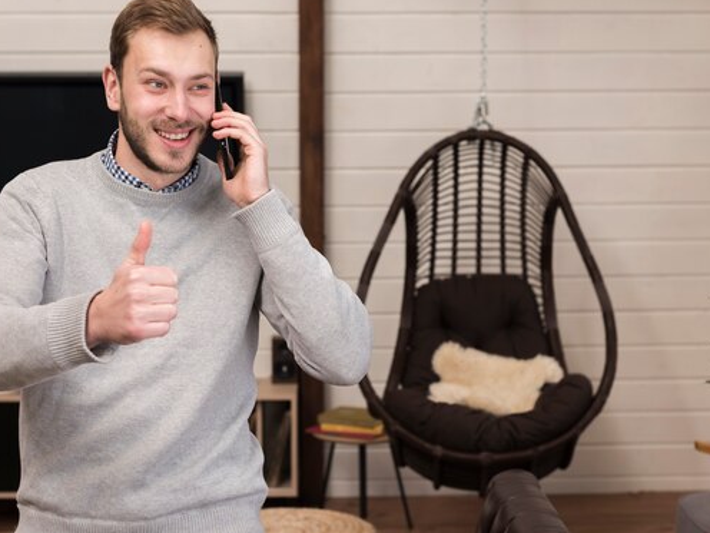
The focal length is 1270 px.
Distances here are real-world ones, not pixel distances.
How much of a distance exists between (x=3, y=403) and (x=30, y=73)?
1.23 meters

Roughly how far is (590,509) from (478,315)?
0.95 m

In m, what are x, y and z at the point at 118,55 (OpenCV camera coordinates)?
(-0.34, -0.31, 1.85)

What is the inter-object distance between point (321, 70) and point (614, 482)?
6.60ft

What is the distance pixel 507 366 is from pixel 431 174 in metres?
0.84

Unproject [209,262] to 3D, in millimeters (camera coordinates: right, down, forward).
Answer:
(-212, -5, 1856)

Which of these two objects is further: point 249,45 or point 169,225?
point 249,45

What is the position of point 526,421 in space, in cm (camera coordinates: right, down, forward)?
(53, 48, 394)

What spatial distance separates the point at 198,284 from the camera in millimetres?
1834

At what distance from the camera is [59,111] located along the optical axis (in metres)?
4.75

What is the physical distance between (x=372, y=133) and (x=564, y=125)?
75 cm

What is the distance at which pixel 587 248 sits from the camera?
4.37 metres

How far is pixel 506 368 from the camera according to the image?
4.34 metres

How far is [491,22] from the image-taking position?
4.91 m

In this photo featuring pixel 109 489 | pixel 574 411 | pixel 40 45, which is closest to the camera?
pixel 109 489

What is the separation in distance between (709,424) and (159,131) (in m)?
3.80

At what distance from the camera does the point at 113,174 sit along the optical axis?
1.88 m

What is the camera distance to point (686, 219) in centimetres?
502

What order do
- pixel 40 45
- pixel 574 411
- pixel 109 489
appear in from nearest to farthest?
pixel 109 489
pixel 574 411
pixel 40 45

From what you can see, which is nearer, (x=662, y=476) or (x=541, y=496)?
(x=541, y=496)

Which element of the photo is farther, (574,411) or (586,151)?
(586,151)

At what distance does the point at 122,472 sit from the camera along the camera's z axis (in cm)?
173

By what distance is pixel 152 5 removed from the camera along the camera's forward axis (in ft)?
5.95
